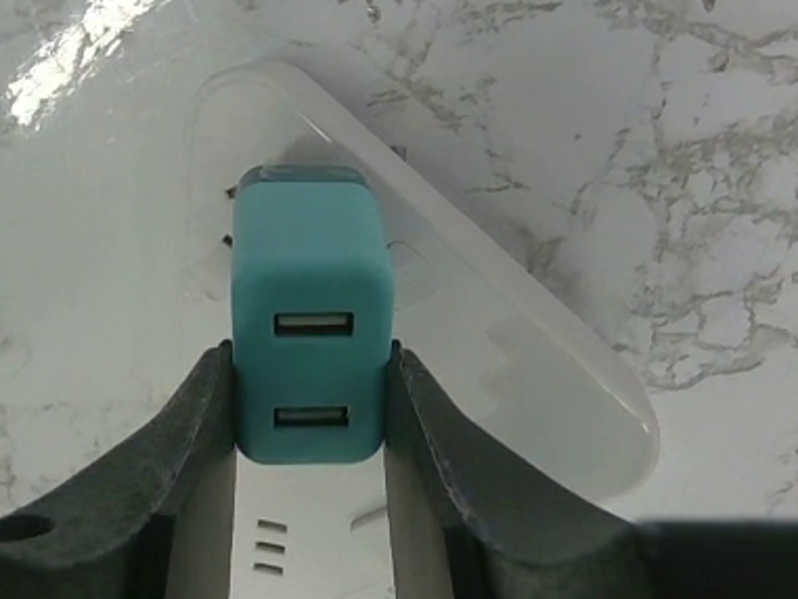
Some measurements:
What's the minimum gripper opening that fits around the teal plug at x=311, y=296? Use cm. 2.5
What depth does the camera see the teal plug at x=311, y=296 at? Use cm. 12.9
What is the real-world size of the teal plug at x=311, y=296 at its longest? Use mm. 53
